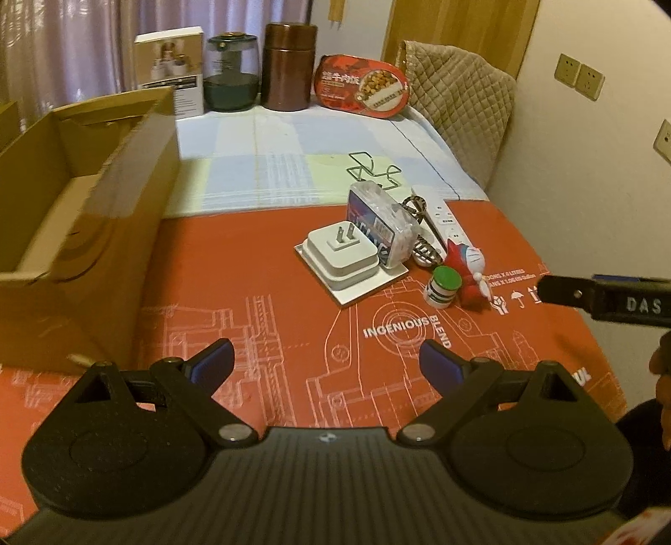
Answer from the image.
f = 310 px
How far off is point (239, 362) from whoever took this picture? The camera sees point (239, 362) at a depth of 23.9 cm.
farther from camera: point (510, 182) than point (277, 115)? yep
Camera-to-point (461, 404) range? From the look of it, point (461, 404) is 6.9 cm from the camera.
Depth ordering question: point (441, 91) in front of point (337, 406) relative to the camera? nope
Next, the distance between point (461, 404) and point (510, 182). The direct distance between point (461, 404) and point (510, 182) works out to 107.2 cm.
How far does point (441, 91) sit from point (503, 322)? The 3D distance between point (503, 322) and point (441, 91) comes to 66.4 cm.
